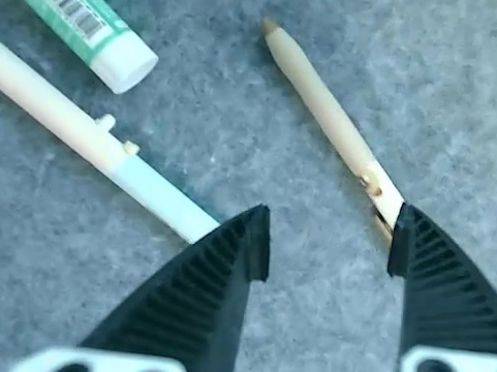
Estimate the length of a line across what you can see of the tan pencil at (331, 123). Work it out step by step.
Actual size ≈ 1.1 cm
Edges: (322, 129), (346, 114)
Size in pixels = sqrt((346 - 322)^2 + (129 - 114)^2) = 28 px
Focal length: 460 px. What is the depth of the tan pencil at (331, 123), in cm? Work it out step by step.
Distance from the camera = focal length * actual size / size in pixels = 460 * 1.1 / 28 = 18.1 cm
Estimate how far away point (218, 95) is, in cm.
17.6
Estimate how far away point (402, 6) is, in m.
0.191
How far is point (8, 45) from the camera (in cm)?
16.4
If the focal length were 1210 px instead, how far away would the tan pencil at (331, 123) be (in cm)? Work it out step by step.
Distance from the camera = focal length * actual size / size in pixels = 1210 * 1.1 / 28 = 47.5 cm
